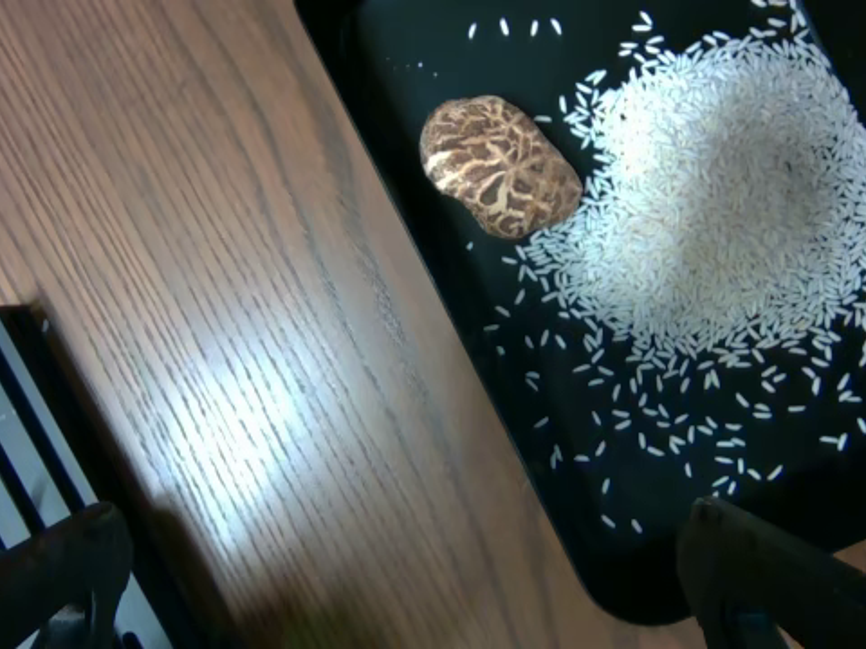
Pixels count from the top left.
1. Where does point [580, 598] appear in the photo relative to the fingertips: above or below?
below
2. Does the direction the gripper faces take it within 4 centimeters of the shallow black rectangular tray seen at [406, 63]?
no
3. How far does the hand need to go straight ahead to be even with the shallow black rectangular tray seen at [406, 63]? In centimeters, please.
19
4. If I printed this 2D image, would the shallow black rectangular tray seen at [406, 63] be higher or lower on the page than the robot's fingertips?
higher
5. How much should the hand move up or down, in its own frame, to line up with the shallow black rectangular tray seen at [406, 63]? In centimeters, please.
6 up
